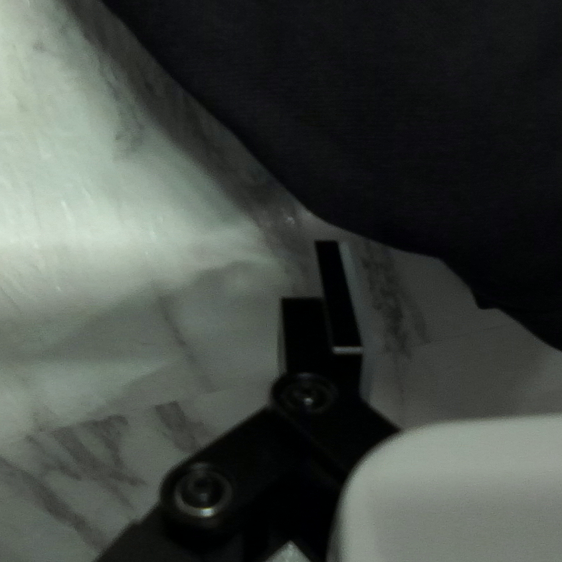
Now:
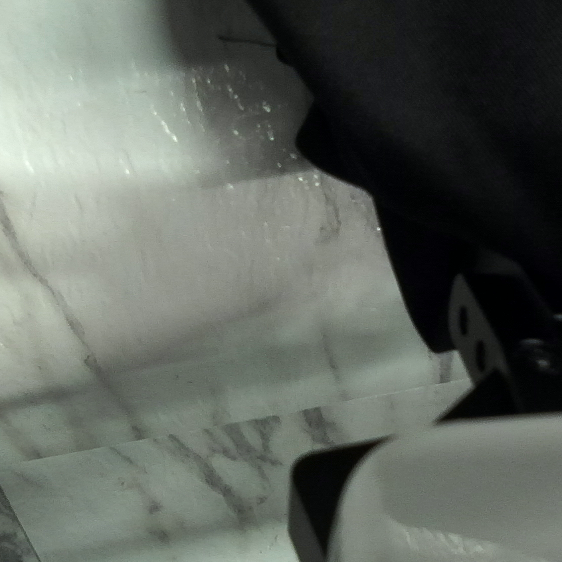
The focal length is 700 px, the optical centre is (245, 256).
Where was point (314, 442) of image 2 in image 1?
[181, 452]
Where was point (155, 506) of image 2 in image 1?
out of view
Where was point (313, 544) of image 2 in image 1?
on the gripper
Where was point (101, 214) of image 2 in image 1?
out of view
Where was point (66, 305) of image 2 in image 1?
out of view
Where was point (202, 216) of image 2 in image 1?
out of view
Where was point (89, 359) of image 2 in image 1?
out of view
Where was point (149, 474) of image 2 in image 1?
out of view
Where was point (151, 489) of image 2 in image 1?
out of view
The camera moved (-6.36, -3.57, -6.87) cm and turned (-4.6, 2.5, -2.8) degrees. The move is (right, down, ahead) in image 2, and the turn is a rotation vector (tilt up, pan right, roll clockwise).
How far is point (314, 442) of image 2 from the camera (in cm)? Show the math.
In image 1: (181, 452)
Lens distortion: small
Without the rotation = (181, 452) rotated by (4.6, -2.5, 2.8) degrees = (144, 389)
Disparity in x = 144 - 314 = -170 px
Pixels from centre = 144 - 245 = -101 px
Depth = (focal length · move right - pixels from centre · move ahead) / disparity = (700 · (-6.36) - (-101) · (-6.87)) / (-170) = (-4452 - 693.87) / (-170) = -5145.87 / (-170) = 30.3 cm
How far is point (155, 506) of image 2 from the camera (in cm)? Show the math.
In image 1: out of view, so can't triangulate
Depth by eye ≈ 31.3 cm
